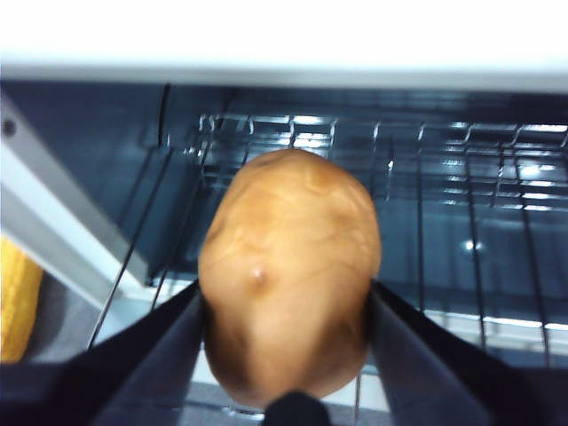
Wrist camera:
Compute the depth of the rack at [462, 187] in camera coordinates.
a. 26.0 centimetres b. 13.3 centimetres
a
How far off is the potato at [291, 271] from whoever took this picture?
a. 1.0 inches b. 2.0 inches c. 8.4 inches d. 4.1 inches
d
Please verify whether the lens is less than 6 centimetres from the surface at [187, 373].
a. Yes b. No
b
